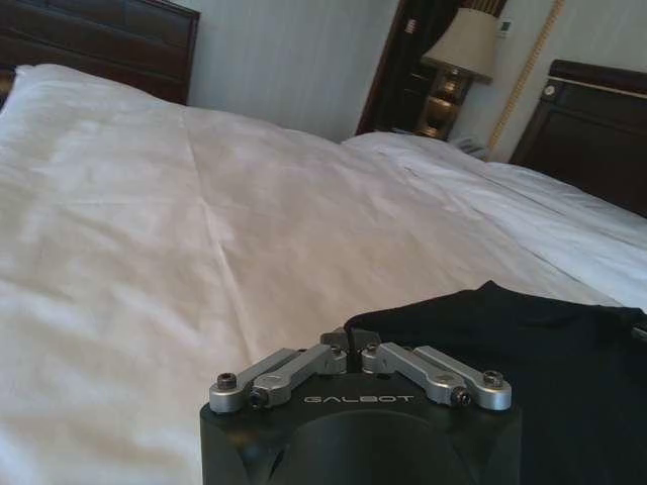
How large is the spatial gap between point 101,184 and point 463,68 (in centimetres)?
210.8

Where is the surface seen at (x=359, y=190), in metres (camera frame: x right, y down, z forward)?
(0.079, -0.134, 0.921)

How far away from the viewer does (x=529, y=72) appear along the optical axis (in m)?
2.14

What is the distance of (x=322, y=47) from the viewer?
319.7 cm

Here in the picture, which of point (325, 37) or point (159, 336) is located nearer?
point (159, 336)

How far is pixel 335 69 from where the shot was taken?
10.902ft

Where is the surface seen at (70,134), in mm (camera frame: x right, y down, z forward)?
(-449, -200, 696)

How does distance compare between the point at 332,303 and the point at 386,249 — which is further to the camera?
the point at 386,249

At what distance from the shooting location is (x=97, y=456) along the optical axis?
241 mm

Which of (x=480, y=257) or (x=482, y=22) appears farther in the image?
(x=482, y=22)

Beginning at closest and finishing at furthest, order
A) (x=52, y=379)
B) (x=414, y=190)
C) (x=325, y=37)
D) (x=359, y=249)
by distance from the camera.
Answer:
(x=52, y=379) < (x=359, y=249) < (x=414, y=190) < (x=325, y=37)

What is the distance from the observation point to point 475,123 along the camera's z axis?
2.44m

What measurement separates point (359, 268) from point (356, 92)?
325.5 cm

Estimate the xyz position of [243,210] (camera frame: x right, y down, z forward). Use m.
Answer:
(-0.124, -0.057, 0.605)

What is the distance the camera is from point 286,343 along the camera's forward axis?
1.201 ft

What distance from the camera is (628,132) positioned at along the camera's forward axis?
1.68 metres

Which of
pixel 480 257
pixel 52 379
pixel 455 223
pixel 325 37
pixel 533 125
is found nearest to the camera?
pixel 52 379

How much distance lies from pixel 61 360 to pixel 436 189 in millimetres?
1030

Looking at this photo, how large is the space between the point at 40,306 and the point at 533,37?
8.377 ft

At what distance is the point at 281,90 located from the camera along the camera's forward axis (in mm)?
3239

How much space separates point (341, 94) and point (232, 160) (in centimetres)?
290.7

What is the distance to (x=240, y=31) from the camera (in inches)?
114.53

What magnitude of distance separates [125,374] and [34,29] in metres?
2.59
